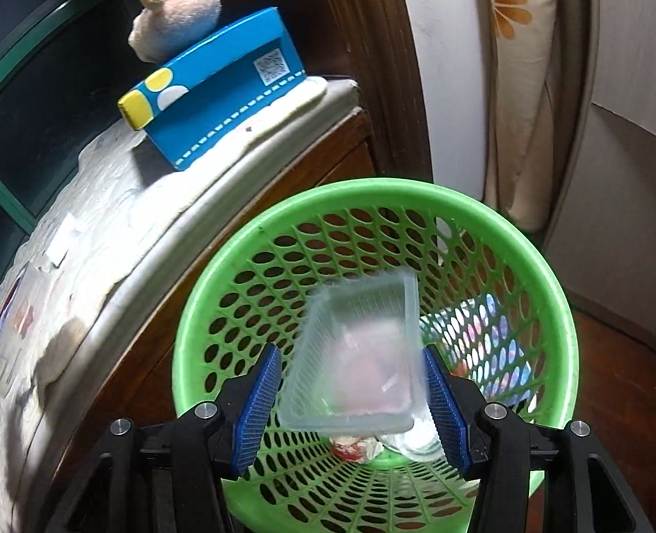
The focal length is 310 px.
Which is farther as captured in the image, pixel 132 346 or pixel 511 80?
pixel 511 80

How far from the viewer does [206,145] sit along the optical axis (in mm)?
239

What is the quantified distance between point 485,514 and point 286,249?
0.804 ft

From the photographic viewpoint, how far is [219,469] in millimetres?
62

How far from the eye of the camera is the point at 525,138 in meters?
0.47

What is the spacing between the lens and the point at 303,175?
27.1 centimetres

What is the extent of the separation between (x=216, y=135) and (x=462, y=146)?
46.4 centimetres

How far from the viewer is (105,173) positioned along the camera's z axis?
15.47 inches

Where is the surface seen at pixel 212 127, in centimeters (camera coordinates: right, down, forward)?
(-10.2, -12.0, 23.4)

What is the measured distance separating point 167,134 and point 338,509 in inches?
12.39

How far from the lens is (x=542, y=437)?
6.0cm

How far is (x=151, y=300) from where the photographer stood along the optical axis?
208 mm

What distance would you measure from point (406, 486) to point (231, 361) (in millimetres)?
188

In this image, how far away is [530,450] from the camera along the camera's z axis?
5.3cm

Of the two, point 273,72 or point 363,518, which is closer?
point 363,518

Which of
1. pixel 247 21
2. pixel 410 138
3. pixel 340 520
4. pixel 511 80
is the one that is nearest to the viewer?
pixel 340 520

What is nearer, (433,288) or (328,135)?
(328,135)

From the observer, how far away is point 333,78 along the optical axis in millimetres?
263

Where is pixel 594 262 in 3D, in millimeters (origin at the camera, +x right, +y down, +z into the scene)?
(515, -11, 427)

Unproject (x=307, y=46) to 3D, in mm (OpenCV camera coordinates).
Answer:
(-24, -217, 245)

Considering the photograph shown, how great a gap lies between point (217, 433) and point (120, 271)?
18.2 cm

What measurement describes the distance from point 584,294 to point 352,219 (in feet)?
2.00

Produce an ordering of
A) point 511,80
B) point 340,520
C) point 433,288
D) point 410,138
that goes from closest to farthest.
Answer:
point 340,520
point 433,288
point 410,138
point 511,80
